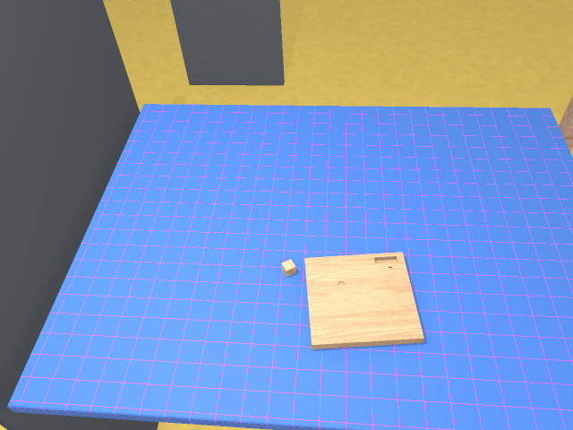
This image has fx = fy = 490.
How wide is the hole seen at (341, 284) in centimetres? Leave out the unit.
1.6
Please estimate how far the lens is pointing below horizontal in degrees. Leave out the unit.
48
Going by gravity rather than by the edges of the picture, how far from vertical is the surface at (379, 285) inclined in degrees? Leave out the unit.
90
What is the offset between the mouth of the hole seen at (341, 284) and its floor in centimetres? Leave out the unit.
0.4
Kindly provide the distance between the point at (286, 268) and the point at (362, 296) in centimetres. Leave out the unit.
16.4
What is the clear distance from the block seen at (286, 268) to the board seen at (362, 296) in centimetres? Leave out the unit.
2.0
